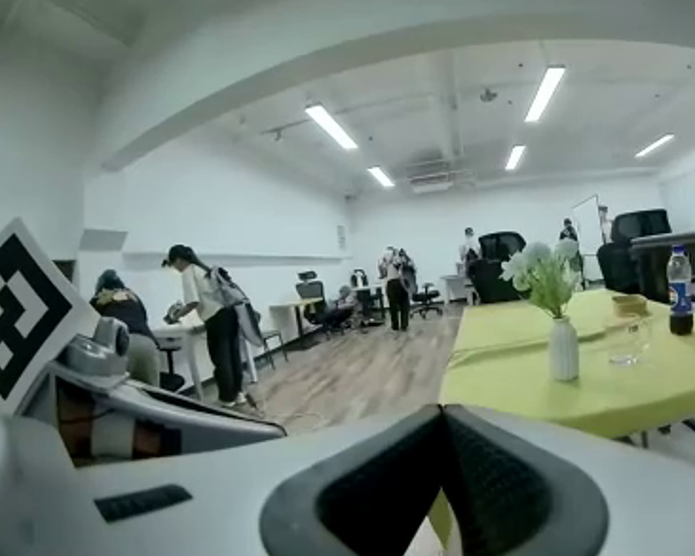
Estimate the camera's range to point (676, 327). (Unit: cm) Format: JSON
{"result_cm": 39.5}
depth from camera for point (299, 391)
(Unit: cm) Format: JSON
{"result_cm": 285.6}
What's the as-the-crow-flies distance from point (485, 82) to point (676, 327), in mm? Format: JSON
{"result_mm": 3998}
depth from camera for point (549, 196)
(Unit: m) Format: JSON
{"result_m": 4.404}
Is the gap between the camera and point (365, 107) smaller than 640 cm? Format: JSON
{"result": true}
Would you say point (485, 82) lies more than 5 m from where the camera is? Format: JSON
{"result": false}
